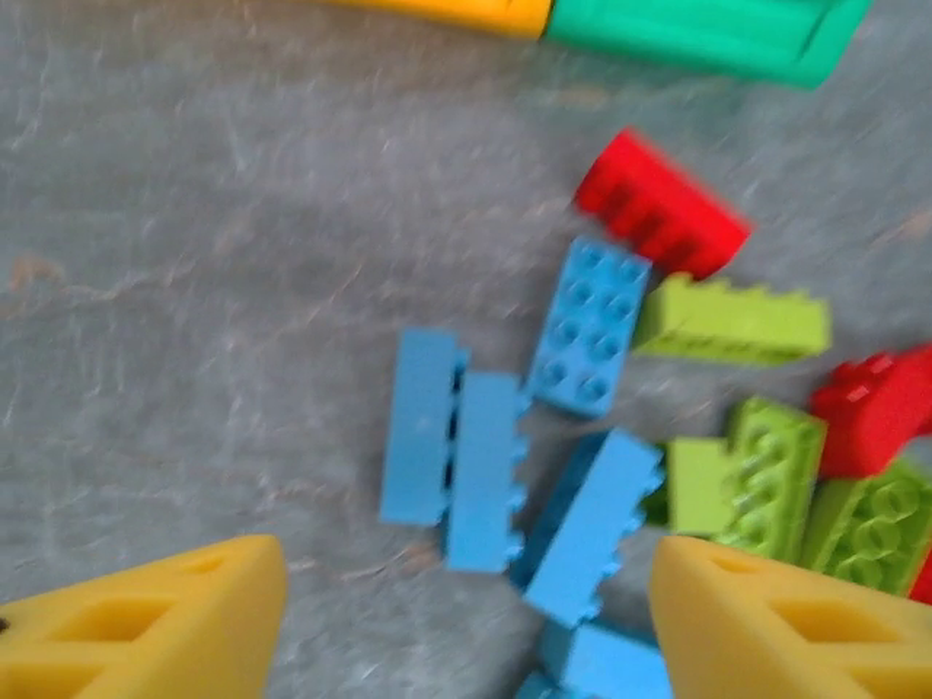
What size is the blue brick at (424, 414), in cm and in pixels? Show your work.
Physical size ≈ 6.3 cm
Endpoints: (411, 523), (435, 331)
Size in the image = √((435 − 411)² + (523 − 331)²) = 193 px
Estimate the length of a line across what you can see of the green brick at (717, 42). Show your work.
Physical size ≈ 11.3 cm
Endpoints: (567, 42), (848, 42)
Size in the image = 848 − 567 = 281 px
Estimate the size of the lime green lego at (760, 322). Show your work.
Physical size ≈ 6.8 cm
Endpoints: (642, 311), (829, 329)
Size in the image = √((829 − 642)² + (329 − 311)²) = 188 px
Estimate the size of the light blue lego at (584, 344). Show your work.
Physical size ≈ 6.6 cm
Endpoints: (563, 408), (616, 247)
Size in the image = √((616 − 563)² + (408 − 247)²) = 169 px
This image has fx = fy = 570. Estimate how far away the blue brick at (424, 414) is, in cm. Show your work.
Distance = focal length × physical size ÷ size in the image = 570 × 6.3 ÷ 193 = 18.6 cm
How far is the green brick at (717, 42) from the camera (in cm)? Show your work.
Distance = focal length × physical size ÷ size in the image = 570 × 11.3 ÷ 281 = 22.9 cm
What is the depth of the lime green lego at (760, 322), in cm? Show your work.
Distance = focal length × physical size ÷ size in the image = 570 × 6.8 ÷ 188 = 20.6 cm
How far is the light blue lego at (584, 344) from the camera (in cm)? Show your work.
Distance = focal length × physical size ÷ size in the image = 570 × 6.6 ÷ 169 = 22.3 cm
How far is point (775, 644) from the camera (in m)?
0.060
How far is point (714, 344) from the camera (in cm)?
21.9
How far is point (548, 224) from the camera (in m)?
0.243
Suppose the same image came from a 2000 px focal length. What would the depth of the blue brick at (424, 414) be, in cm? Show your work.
Distance = focal length × physical size ÷ size in the image = 2000 × 6.3 ÷ 193 = 65.3 cm
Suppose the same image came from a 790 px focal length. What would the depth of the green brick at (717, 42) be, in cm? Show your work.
Distance = focal length × physical size ÷ size in the image = 790 × 11.3 ÷ 281 = 31.8 cm
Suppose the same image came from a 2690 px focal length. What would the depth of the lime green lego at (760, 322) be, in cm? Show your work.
Distance = focal length × physical size ÷ size in the image = 2690 × 6.8 ÷ 188 = 97.3 cm
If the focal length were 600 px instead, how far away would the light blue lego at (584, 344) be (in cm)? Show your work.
Distance = focal length × physical size ÷ size in the image = 600 × 6.6 ÷ 169 = 23.4 cm
